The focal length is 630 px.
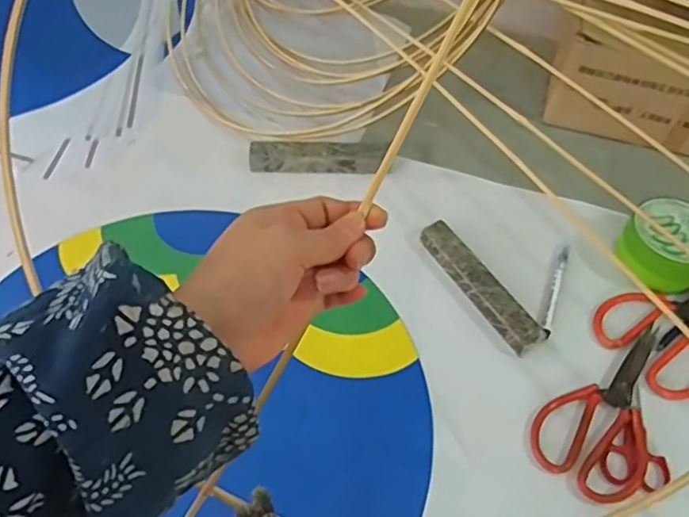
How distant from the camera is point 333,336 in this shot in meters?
0.644

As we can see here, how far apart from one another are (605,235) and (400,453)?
0.368 meters

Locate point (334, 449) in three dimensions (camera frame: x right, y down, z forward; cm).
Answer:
(-0.9, 17.8, 58.6)

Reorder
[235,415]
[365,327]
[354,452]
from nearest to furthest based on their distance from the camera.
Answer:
[235,415]
[354,452]
[365,327]

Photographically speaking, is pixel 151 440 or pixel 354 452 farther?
pixel 354 452

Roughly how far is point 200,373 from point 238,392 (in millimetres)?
21

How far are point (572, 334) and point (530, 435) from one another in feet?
0.422

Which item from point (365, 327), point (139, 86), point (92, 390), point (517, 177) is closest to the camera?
point (92, 390)

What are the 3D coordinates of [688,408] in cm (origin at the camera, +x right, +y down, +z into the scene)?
(35.1, 15.3, 64.3)

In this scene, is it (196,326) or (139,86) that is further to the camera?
(139,86)

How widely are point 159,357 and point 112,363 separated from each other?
1.8 centimetres

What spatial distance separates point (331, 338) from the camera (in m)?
0.642

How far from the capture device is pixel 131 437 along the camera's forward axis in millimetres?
259

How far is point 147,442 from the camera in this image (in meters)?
0.263

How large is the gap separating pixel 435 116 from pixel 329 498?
1.587 ft

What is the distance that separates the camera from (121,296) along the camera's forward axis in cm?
25.2

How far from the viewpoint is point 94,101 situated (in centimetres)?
85.9

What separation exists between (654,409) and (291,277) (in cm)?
50.2

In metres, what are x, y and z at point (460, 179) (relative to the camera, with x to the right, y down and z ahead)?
(0.148, -0.101, 0.802)

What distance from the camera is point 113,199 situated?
0.790 metres

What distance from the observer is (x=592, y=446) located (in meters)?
0.611

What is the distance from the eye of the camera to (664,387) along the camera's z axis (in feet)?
2.159

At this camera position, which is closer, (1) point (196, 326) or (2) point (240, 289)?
(1) point (196, 326)
